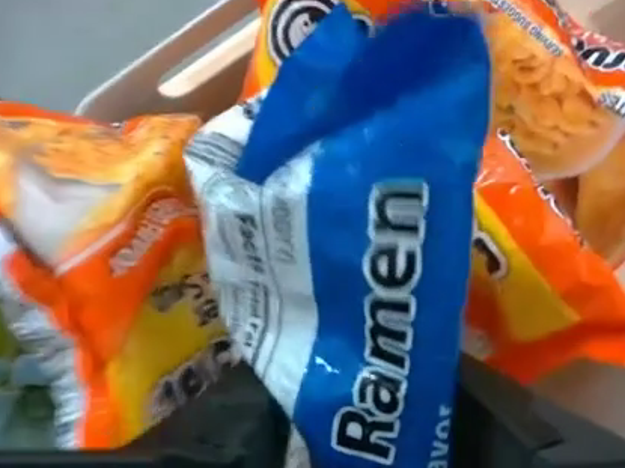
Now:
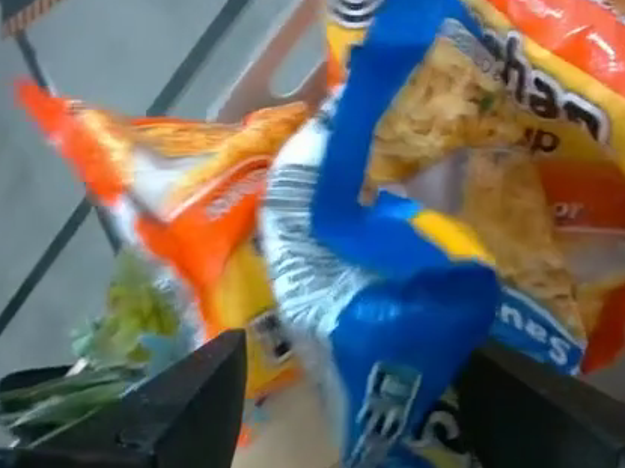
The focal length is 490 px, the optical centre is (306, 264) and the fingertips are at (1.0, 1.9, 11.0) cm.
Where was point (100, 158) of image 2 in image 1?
out of view
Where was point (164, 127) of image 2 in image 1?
[40, 124]
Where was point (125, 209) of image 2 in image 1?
out of view
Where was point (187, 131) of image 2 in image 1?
[69, 135]
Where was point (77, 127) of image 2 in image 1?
out of view
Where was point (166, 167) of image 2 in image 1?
[60, 199]
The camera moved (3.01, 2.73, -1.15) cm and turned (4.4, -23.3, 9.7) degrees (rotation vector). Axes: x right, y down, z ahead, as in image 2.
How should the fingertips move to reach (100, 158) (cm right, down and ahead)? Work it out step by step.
In image 1: out of view, so can't triangulate
Depth by eye ≈ 13.8 cm
Right of the camera = (x − centre x) × depth ÷ focal length = (100 − 306) × 13.8 ÷ 490 = -5.8 cm
Down from the camera = (y − centre y) × depth ÷ focal length = (158 − 264) × 13.8 ÷ 490 = -3.0 cm
From the fingertips = (right, down, depth) − fingertips = (-5.8, -3.0, 13.8) − (1.0, 1.9, 11.0) = (-6.8, -4.9, 2.8) cm
Between the fingers? no
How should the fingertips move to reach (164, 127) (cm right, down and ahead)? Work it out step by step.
In image 1: (40, 124)
Lens distortion: small
With the camera's turn undone = (40, 124) rotated by (-4.4, 23.3, -9.7) degrees = (249, 203)
Disparity in x = 249 − 164 = 85 px
Pixels from centre = 249 − 306 = -57 px
Depth = (focal length × move right − pixels from centre × move ahead) ÷ disparity = (490 × 3.01 − (-57) × (-1.15)) ÷ 85 = (1474.9 − 65.55) ÷ 85 = 1409.35 ÷ 85 = 16.6 cm
Right of the camera = (x − centre x) × depth ÷ focal length = (164 − 306) × 16.6 ÷ 490 = -4.8 cm
Down from the camera = (y − centre y) × depth ÷ focal length = (127 − 264) × 16.6 ÷ 490 = -4.6 cm
From the fingertips = (right, down, depth) − fingertips = (-4.8, -4.6, 16.6) − (1.0, 1.9, 11.0) = (-5.8, -6.5, 5.6) cm
Between the fingers? no
